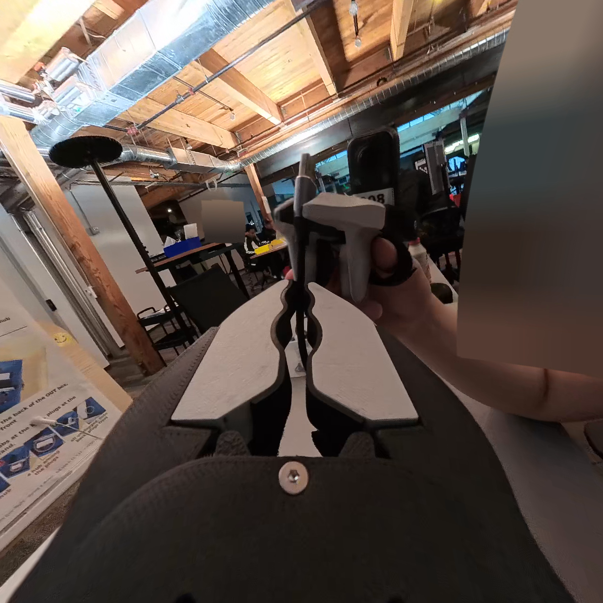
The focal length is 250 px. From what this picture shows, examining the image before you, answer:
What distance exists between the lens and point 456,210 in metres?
1.876

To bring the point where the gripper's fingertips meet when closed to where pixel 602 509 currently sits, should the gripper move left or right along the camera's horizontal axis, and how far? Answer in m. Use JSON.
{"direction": "right", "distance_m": 0.286}

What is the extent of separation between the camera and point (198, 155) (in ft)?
16.258

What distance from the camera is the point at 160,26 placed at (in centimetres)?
189.9

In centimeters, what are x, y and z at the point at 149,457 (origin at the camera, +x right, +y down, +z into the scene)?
(-3.4, 3.5, 5.7)

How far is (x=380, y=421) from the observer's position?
0.209 feet

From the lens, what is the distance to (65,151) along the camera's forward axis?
1.536 metres

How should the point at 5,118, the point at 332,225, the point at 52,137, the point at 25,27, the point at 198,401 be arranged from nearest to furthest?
the point at 198,401 → the point at 332,225 → the point at 25,27 → the point at 5,118 → the point at 52,137

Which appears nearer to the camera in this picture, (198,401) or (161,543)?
(161,543)

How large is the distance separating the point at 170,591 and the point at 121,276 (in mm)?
5762

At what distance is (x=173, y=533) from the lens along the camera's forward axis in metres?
0.043

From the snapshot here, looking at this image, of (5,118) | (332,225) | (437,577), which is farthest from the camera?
(5,118)

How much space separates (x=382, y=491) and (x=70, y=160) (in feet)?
7.772

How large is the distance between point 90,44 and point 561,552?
4.010 metres

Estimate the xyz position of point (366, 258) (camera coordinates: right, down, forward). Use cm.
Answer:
(4.0, -2.7, 15.6)

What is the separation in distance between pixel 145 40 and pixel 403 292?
9.765 ft

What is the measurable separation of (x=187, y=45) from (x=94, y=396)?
9.179 ft

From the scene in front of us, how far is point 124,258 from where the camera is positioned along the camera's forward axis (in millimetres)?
4850

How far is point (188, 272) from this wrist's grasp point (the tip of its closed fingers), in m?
3.239

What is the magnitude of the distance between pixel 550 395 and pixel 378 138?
0.329 metres

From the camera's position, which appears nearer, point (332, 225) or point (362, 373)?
point (362, 373)

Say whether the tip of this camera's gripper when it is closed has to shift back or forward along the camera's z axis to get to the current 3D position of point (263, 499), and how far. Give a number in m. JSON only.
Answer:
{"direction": "back", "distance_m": 0.097}

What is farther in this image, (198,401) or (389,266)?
(389,266)

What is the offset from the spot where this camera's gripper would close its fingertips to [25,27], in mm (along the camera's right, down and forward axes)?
(-1940, -1918, 1636)

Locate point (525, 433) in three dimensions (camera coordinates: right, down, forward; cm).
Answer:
(28.8, 16.9, 32.5)

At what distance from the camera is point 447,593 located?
0.037m

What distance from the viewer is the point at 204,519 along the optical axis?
45 mm
